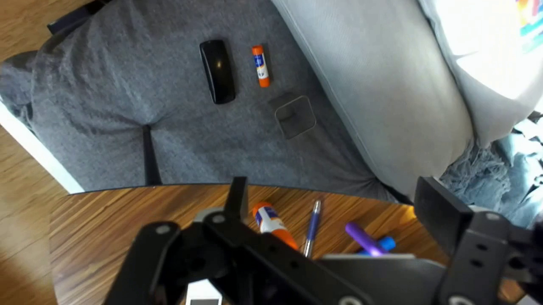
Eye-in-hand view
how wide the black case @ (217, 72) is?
Somewhere near 6 cm.
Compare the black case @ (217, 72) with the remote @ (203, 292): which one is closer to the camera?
The remote, I think.
